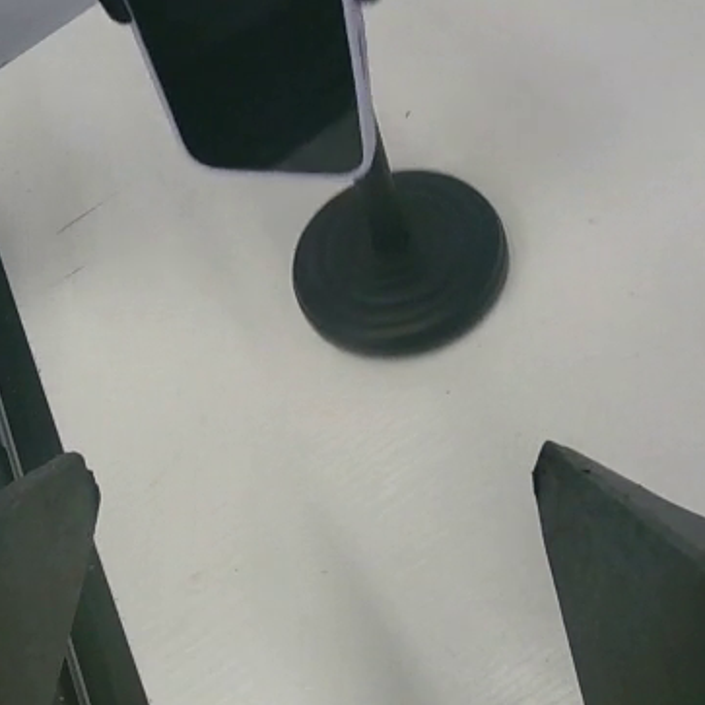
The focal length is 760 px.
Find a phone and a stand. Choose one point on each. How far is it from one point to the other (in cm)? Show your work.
Phone: at (239, 6), depth: about 23.7 cm
Stand: at (404, 255), depth: about 38.5 cm
Difference in the image plane: about 8.7 cm
Depth difference = 38.5 - 23.7 = 14.8 cm
Distance = sqrt(difference in the image plane^2 + depth difference^2) = sqrt(8.7^2 + 14.8^2) = 17.2 cm
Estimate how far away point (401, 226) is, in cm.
38.2
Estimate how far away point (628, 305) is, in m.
0.354
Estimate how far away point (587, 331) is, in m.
0.355
